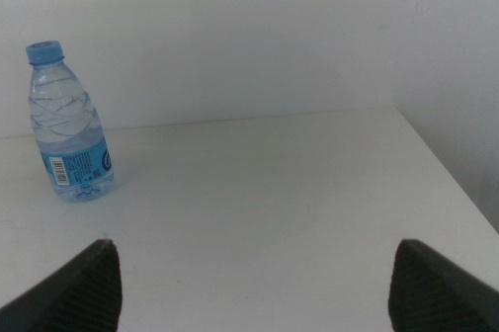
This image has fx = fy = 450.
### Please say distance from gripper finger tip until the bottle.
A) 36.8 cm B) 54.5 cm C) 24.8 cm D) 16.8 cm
A)

